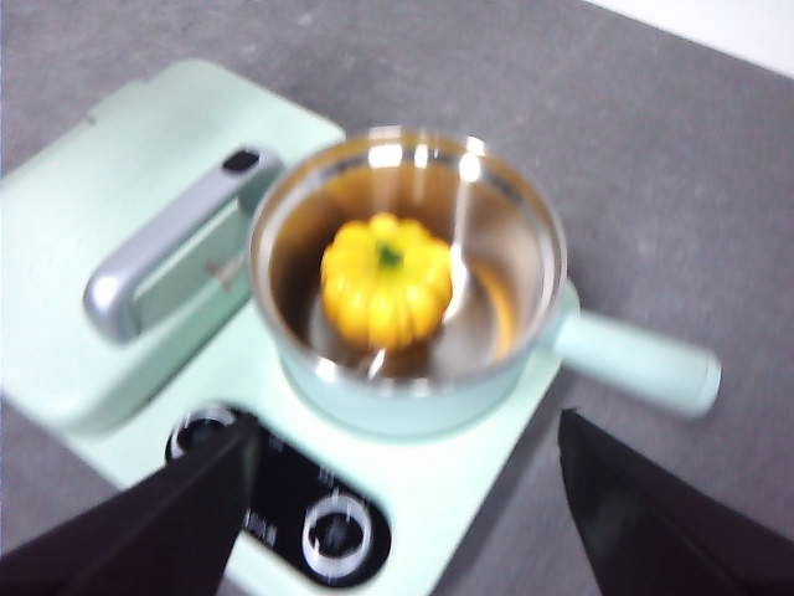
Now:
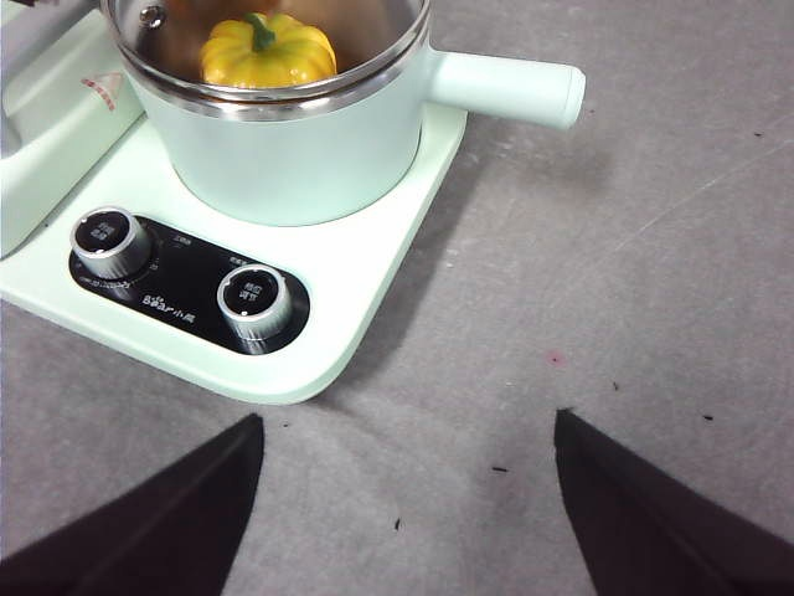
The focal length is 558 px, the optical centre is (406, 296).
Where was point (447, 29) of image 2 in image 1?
[562, 187]
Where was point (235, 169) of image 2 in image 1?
[340, 403]
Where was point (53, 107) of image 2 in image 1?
[176, 294]
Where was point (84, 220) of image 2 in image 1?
[188, 424]
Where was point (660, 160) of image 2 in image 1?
[778, 381]
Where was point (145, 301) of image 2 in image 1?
hidden
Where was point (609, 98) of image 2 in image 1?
[729, 295]
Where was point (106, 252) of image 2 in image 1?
hidden
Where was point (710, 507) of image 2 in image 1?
on the gripper
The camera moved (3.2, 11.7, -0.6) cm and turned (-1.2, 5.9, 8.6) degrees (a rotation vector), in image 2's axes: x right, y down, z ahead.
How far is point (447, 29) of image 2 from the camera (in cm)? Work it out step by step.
In image 1: (562, 187)
Lens distortion: small
Without the rotation = (562, 187) rotated by (1.2, -5.9, -8.6) degrees = (484, 160)
Shift in y = 160 - 29 = 131 px
Pixels from centre = 160 - 296 = -136 px
Depth = (focal length * move down - pixels from centre * move ahead) / shift = (558 * 11.7 - (-136) * (-0.6)) / 131 = (6528.6 - 81.6) / 131 = 6447 / 131 = 49.2 cm
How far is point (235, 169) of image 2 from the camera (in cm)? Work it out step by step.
In image 1: (340, 403)
Lens distortion: small
Without the rotation = (340, 403) rotated by (1.2, -5.9, -8.6) degrees = (298, 406)
Shift in y = 406 - 169 = 237 px
Pixels from centre = 406 - 296 = 110 px
Depth = (focal length * move down - pixels from centre * move ahead) / shift = (558 * 11.7 - 110 * (-0.6)) / 237 = (6528.6 - (-66)) / 237 = 6594.6 / 237 = 27.8 cm
